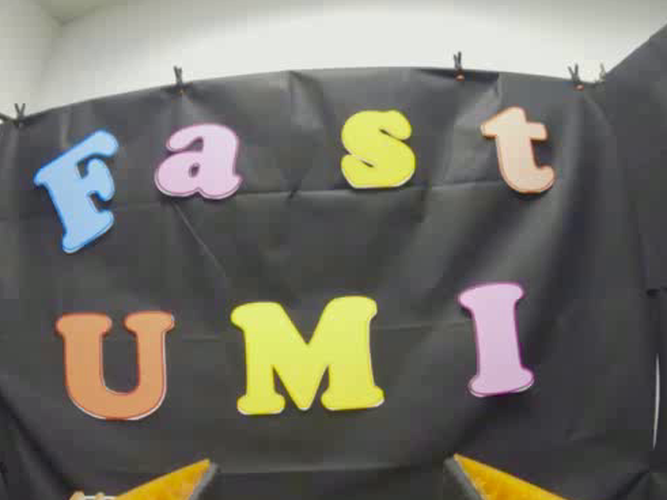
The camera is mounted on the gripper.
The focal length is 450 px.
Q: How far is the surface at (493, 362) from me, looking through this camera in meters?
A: 0.957 meters
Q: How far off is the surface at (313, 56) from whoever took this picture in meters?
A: 1.571 meters
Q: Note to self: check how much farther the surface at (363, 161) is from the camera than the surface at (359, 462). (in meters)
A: 0.217 meters
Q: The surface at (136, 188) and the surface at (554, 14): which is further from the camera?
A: the surface at (554, 14)
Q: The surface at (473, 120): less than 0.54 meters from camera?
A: no
